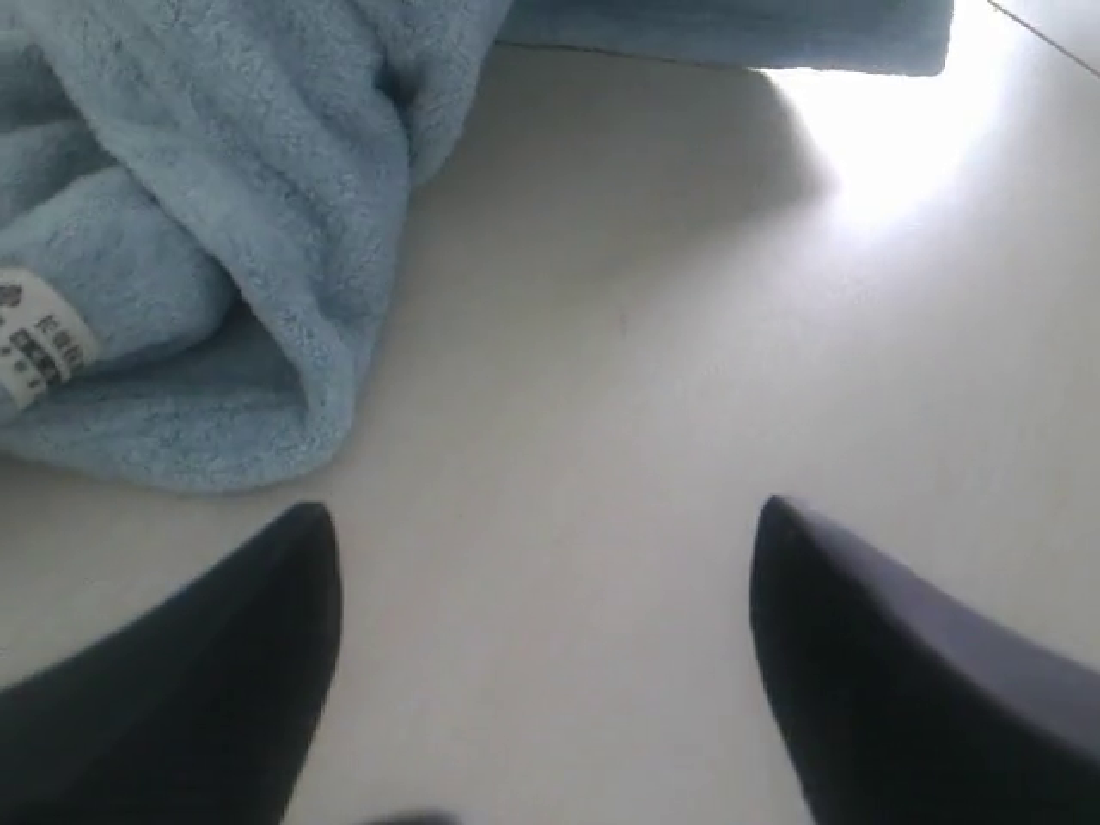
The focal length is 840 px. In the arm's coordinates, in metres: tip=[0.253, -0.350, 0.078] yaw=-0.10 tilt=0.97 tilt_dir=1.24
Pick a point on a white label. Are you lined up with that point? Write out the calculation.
White label: at (47, 342)
Spot straight below the gripper: (417, 728)
Gap right in the image ≈ -0.092 m
Gap up in the image ≈ 0.066 m
Image right, in the arm's axes = (cos(yaw), sin(yaw)) = (cos(-0.10), sin(-0.10)) = (0.995, -0.100)
Image up, in the arm's axes = (-sin(yaw), cos(yaw)) = (0.100, 0.995)
Move = gap right · image right + gap up · image up = -0.092 · (0.995, -0.100) + 0.066 · (0.100, 0.995) = (-0.085, 0.075) m
Goal = tip + move = (0.253, -0.350) + (-0.085, 0.075) = (0.168, -0.275) m
Distance to move = √((-0.085)² + 0.075²) = 0.113 m
Lined up (within 0.02 m)? 0.113 ≥ 0.02, so no
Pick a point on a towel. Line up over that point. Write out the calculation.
Towel: at (215, 158)
Spot straight below the gripper: (417, 728)
Gap right in the image ≈ -0.071 m
Gap up in the image ≈ 0.125 m
Image right, in the arm's axes = (cos(yaw), sin(yaw)) = (cos(-0.10), sin(-0.10)) = (0.995, -0.100)
Image up, in the arm's axes = (-sin(yaw), cos(yaw)) = (0.100, 0.995)
Move = gap right · image right + gap up · image up = -0.071 · (0.995, -0.100) + 0.125 · (0.100, 0.995) = (-0.058, 0.131) m
Goal = tip + move = (0.253, -0.350) + (-0.058, 0.131) = (0.195, -0.219) m
Distance to move = √((-0.058)² + 0.131²) = 0.143 m
Lined up already (within 0.02 m)? 0.143 ≥ 0.02, so no
